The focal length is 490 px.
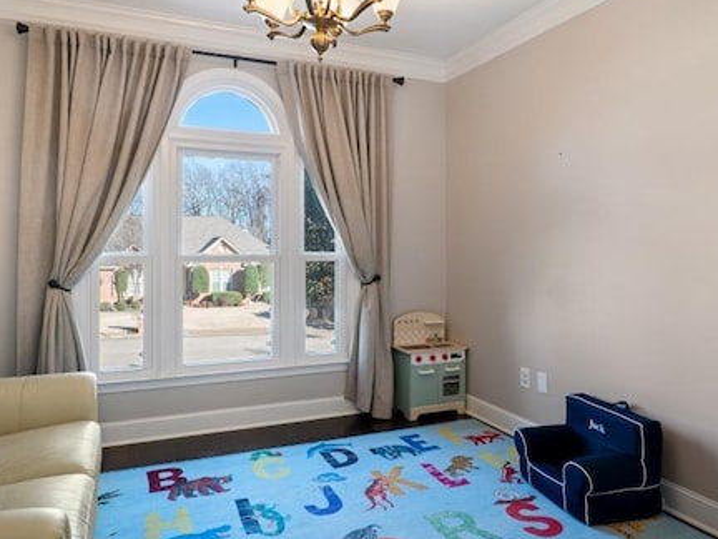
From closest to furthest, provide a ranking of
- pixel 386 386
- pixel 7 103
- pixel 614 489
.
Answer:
pixel 614 489, pixel 7 103, pixel 386 386

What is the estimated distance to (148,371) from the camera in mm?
3261

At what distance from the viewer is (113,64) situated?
9.91 ft

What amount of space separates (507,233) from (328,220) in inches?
51.3

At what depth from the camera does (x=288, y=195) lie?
365 centimetres

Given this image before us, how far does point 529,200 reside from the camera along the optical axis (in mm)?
3307

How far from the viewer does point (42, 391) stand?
2.19 metres

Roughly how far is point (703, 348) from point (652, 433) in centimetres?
46

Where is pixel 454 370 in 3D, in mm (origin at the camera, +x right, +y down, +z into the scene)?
(731, 783, 3854)

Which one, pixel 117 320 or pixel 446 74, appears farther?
pixel 446 74

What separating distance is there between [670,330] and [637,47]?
144 cm

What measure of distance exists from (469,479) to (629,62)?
2375mm

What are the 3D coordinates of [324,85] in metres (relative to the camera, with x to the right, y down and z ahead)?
(-0.25, -1.32, 3.59)

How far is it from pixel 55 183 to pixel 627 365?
3448 mm

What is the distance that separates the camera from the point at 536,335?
328 cm

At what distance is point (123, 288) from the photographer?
3225 mm

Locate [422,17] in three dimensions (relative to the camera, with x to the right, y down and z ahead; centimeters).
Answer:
(41, -163, 327)

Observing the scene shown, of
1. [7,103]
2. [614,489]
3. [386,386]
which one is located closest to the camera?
[614,489]

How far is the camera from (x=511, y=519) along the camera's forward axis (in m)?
2.32

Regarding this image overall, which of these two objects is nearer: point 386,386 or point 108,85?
point 108,85

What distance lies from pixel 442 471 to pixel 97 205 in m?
2.61

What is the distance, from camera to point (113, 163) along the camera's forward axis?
3038 mm

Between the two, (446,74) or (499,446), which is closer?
(499,446)
